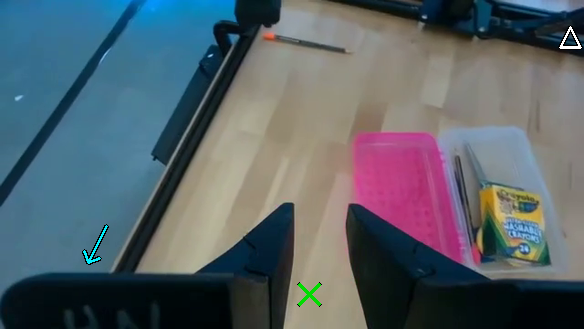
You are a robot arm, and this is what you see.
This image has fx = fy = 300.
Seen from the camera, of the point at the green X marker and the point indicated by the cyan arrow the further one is the point indicated by the cyan arrow.
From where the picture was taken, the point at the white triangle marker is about 21.2 inches away.
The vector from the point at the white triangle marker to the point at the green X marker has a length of 25.7 inches.
